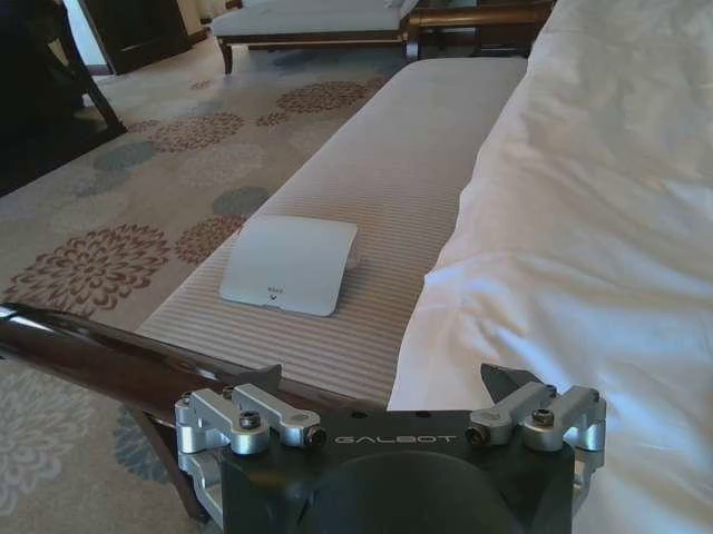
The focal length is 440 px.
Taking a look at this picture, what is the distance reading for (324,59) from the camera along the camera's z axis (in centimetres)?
331.6

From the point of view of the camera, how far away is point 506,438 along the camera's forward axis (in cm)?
12.7

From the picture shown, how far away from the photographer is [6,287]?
4.977ft

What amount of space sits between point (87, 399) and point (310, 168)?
819 millimetres

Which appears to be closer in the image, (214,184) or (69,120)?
(214,184)

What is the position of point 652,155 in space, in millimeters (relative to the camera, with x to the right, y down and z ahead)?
(347, -140, 517)

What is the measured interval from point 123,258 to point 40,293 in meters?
0.276

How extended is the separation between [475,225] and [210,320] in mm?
406

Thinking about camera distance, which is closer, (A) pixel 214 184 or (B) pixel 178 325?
(B) pixel 178 325

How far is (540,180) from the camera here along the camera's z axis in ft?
1.430

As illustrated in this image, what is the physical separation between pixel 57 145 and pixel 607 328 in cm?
283.8

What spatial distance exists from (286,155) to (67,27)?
4.451ft

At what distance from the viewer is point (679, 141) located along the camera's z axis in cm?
53.4

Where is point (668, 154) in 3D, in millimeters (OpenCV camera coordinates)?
(366, -141, 517)

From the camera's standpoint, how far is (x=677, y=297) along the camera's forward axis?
336 mm

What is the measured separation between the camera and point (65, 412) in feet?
3.594

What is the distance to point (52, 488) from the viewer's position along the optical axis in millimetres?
943

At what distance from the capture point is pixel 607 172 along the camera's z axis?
468 millimetres

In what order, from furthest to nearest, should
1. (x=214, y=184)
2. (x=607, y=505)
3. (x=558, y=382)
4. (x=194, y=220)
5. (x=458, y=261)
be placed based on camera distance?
(x=214, y=184) → (x=194, y=220) → (x=458, y=261) → (x=558, y=382) → (x=607, y=505)

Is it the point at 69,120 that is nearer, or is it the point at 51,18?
the point at 51,18

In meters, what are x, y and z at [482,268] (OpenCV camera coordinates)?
(0.100, -0.004, 0.358)

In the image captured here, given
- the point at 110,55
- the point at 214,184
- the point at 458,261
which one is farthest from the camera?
the point at 110,55

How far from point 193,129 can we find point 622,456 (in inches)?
104.14
